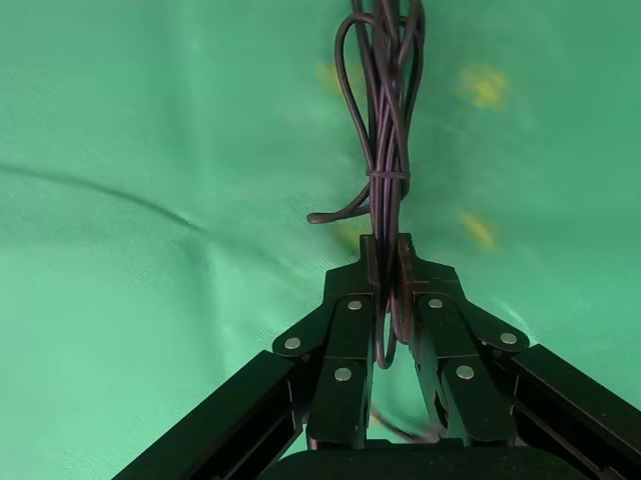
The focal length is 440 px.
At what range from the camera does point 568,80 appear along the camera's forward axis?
0.592 feet

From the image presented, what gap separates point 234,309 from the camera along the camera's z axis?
0.663ft

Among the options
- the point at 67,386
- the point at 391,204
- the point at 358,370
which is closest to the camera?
the point at 358,370

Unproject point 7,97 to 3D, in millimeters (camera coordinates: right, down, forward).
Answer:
(-114, -52, 170)

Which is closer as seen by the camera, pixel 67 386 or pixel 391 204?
pixel 391 204

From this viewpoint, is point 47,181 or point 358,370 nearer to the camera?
point 358,370

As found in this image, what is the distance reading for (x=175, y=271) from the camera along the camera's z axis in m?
0.195

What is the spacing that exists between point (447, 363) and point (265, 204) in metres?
0.118

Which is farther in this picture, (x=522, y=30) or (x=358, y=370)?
(x=522, y=30)

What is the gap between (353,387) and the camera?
0.086 m

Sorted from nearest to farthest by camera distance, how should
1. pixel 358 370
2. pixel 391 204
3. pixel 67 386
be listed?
pixel 358 370, pixel 391 204, pixel 67 386

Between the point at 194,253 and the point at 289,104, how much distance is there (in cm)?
7.5

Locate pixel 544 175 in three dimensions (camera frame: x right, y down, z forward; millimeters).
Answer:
(103, -30, 193)

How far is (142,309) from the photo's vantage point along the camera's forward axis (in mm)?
199

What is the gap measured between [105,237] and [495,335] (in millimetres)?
159

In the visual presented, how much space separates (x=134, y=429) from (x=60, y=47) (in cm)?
16.8

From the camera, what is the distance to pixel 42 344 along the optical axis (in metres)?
0.200

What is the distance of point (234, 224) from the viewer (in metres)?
0.191

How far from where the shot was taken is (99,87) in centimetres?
17.1

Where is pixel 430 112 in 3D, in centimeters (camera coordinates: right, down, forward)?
(4.6, -5.4, 18.1)

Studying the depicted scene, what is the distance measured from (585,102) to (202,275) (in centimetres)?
18.6

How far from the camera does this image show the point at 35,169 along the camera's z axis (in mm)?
179

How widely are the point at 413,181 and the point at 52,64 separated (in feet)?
0.475
